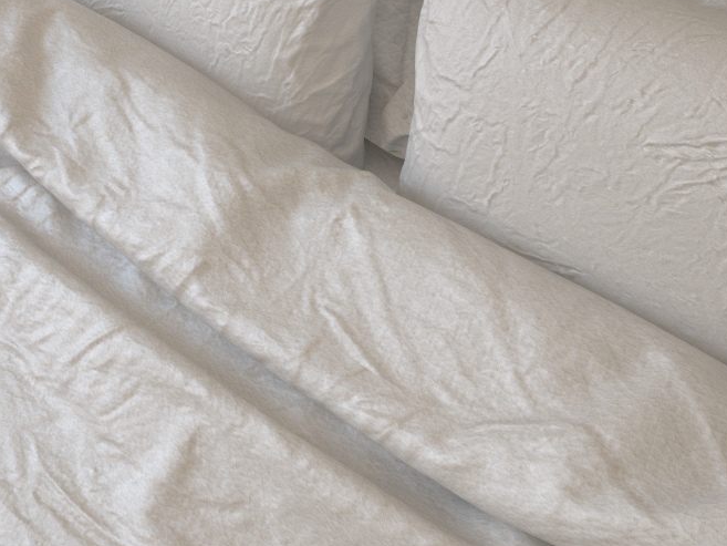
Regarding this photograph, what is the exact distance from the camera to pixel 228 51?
39.9 inches

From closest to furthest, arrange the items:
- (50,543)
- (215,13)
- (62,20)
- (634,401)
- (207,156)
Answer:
(634,401)
(50,543)
(207,156)
(215,13)
(62,20)

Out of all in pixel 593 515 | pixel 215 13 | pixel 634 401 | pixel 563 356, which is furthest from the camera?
pixel 215 13

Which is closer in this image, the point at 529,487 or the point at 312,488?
the point at 529,487

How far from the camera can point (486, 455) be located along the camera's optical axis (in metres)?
0.72

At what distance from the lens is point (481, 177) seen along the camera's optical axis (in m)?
0.84

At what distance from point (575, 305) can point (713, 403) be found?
131 mm

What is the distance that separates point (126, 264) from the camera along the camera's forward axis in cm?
100

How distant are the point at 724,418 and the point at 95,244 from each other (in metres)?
0.65

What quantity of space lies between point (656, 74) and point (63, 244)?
63 centimetres

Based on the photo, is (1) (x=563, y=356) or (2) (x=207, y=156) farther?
(2) (x=207, y=156)

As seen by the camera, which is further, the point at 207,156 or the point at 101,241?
the point at 101,241

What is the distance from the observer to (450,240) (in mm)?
826

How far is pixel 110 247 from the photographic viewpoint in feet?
3.34

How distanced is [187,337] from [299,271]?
135 millimetres

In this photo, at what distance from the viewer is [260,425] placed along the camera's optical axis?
0.80m

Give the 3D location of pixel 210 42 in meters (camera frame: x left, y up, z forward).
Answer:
(0.16, 0.24, 1.03)

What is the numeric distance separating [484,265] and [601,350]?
0.12m

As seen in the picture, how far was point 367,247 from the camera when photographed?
0.85m

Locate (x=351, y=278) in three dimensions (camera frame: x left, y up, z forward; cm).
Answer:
(1, 0, 85)

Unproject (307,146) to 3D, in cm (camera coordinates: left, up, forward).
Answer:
(6, 13, 96)

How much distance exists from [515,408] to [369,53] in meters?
0.43

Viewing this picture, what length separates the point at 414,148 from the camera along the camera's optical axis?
90cm
